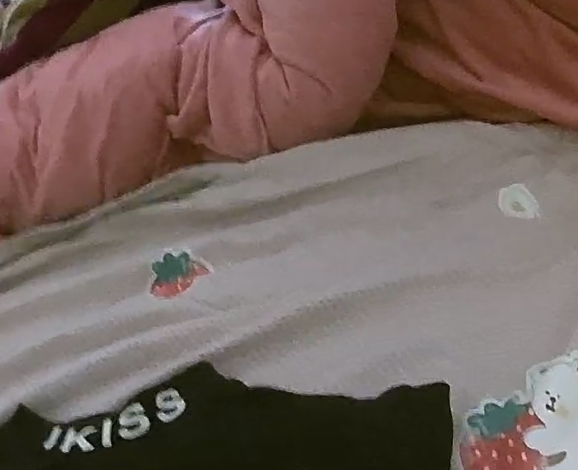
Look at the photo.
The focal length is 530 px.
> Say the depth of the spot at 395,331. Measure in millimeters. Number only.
311
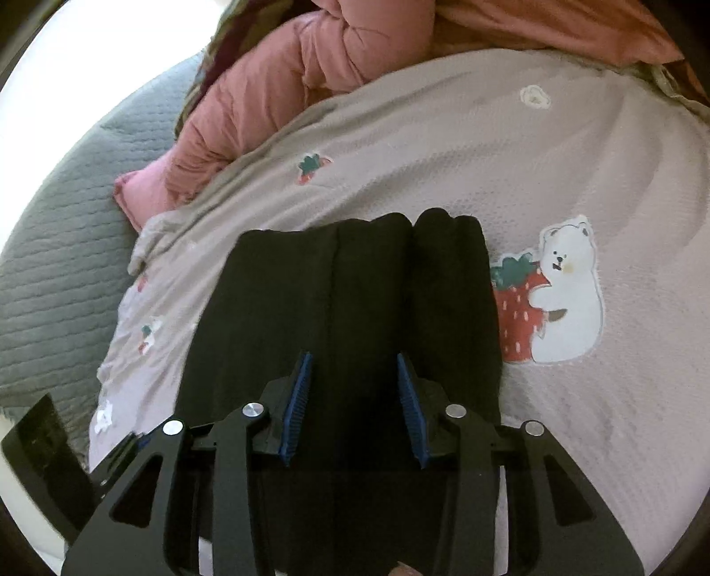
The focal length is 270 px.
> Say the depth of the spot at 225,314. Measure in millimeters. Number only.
174
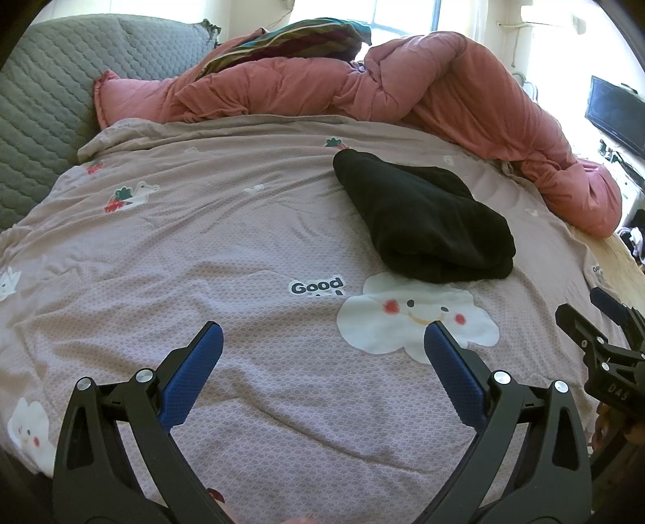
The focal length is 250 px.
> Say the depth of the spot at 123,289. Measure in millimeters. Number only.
176
